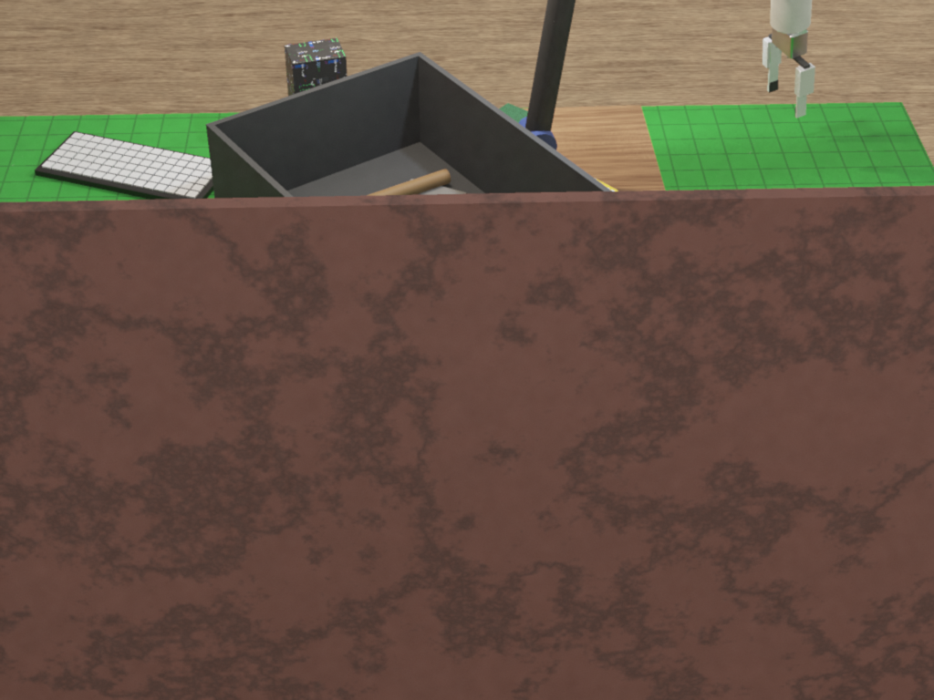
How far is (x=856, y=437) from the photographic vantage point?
6.788 feet

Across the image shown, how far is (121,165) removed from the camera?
2.62 metres

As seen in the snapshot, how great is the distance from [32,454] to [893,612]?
1.24 m

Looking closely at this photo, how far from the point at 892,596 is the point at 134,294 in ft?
3.85

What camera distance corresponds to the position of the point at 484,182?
2.57 m

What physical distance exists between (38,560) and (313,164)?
807 millimetres

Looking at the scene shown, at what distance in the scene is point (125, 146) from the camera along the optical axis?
266.1 cm

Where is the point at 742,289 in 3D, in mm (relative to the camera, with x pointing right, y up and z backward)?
(335, 74, -1903)

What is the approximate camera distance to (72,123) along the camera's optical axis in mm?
2749

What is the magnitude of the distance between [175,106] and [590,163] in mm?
1636

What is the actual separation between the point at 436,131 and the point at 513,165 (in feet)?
0.73

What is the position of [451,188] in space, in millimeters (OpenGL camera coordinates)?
(-26, 268, -2592)

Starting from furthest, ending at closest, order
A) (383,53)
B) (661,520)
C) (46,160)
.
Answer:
(383,53) > (46,160) > (661,520)

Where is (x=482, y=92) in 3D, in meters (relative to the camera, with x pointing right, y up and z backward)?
(0.039, 0.660, -4.016)

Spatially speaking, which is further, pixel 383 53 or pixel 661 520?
pixel 383 53

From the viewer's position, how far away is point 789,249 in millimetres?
1867

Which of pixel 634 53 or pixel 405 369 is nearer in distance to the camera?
pixel 405 369

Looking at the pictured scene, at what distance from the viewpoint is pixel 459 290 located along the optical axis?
6.193ft

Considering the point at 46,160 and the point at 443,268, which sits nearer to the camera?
the point at 443,268

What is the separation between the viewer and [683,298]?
1.91 meters

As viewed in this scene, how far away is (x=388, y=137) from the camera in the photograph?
265.2 centimetres

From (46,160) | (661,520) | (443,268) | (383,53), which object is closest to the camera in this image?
(443,268)

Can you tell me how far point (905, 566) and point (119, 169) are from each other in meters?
1.40
